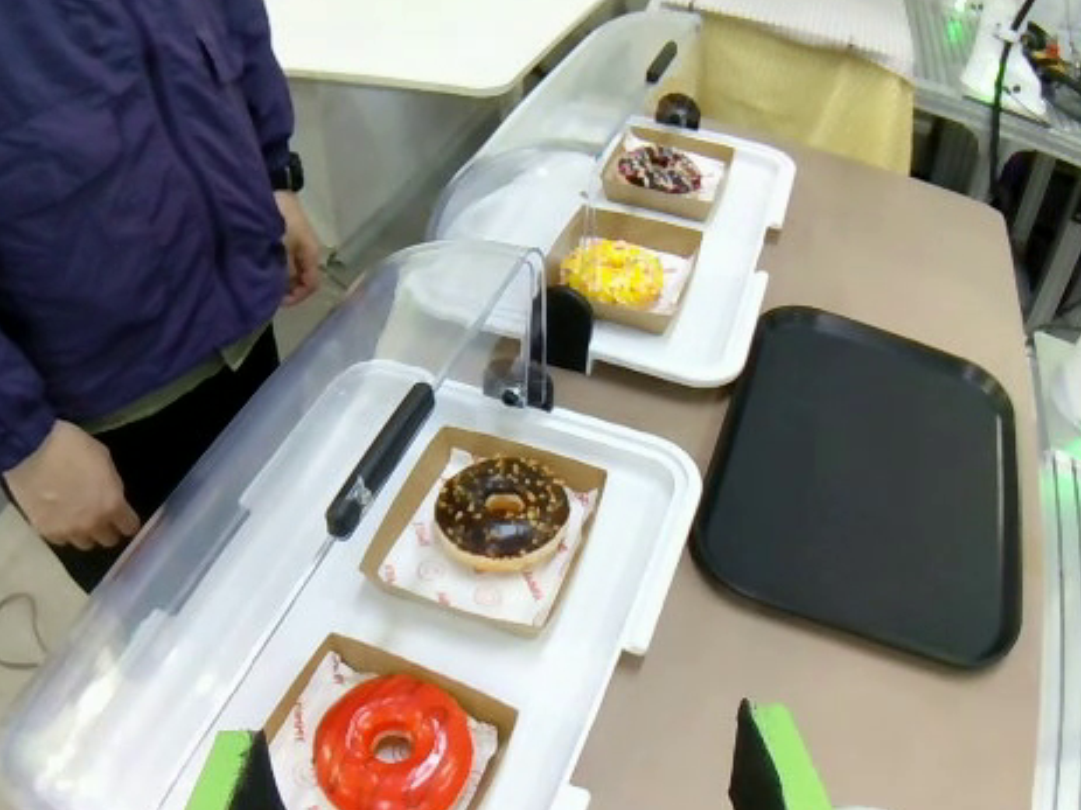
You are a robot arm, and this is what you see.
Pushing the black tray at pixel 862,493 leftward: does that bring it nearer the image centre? yes
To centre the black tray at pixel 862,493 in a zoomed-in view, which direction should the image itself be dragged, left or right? left
